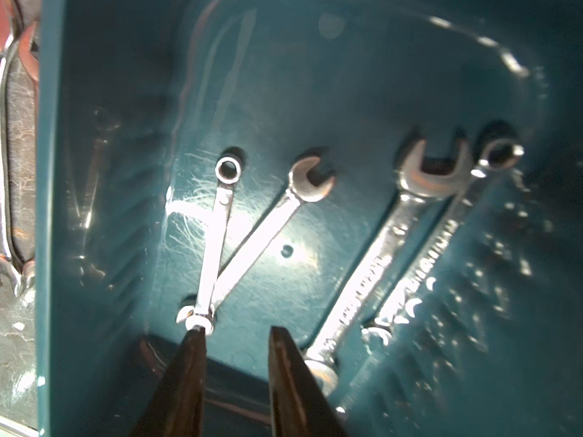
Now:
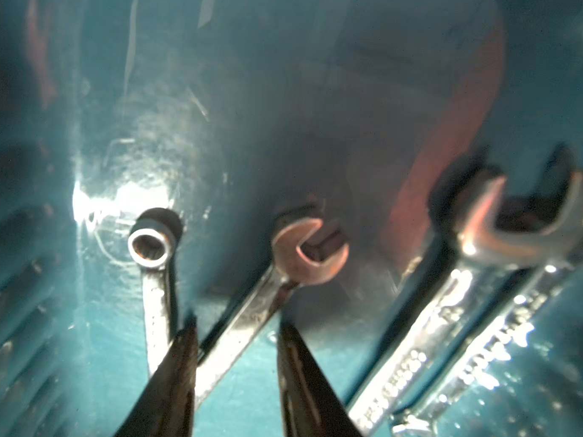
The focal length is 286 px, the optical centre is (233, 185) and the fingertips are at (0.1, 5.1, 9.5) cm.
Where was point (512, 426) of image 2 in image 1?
[443, 328]
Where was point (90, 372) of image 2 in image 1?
[159, 263]
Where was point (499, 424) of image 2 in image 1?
[435, 327]
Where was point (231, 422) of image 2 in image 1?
[247, 322]
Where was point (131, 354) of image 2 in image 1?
[189, 251]
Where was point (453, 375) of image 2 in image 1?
[404, 284]
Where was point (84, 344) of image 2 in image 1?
[161, 238]
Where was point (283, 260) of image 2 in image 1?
[295, 182]
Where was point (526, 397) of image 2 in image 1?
[453, 304]
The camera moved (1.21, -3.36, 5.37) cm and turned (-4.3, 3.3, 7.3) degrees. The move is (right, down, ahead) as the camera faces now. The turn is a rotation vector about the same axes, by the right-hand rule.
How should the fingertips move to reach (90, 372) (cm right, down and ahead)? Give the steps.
In image 1: (159, 263)
Lens distortion: small
Corrected for the turn = (159, 263) rotated by (4.3, -3.3, -7.3) degrees = (152, 251)
Shift in y = 251 − 372 = -121 px
Pixels from centre = 251 − 185 = 66 px
Depth = (focal length × move down − pixels from centre × move ahead) ÷ shift = (286 × (-3.36) − 66 × 5.37) ÷ (-121) = (-960.96 − 354.42) ÷ (-121) = -1315.38 ÷ (-121) = 10.9 cm
Right of the camera ≈ -5.5 cm
Down from the camera ≈ 6.7 cm
Offset = (right, down, depth) − fingertips = (-5.5, 6.7, 10.9) − (0.1, 5.1, 9.5) = (-5.6, 1.6, 1.4) cm
Is that point where the fingertips would close? no
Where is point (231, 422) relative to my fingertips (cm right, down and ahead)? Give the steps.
In image 1: (247, 322)
Lens distortion: small
Corrected for the turn = (247, 322) rotated by (4.3, -3.3, -7.3) degrees = (246, 294)
Shift in y = 294 − 422 = -128 px
Pixels from centre = 294 − 185 = 109 px
Depth = (focal length × move down − pixels from centre × move ahead) ÷ shift = (286 × (-3.36) − 109 × 5.37) ÷ (-128) = (-960.96 − 585.33) ÷ (-128) = -1546.29 ÷ (-128) = 12.1 cm
Right of the camera ≈ -0.1 cm
Down from the camera ≈ 9.4 cm
Offset = (right, down, depth) − fingertips = (-0.1, 9.4, 12.1) − (0.1, 5.1, 9.5) = (-0.2, 4.3, 2.6) cm
Is that point where the fingertips would close? no
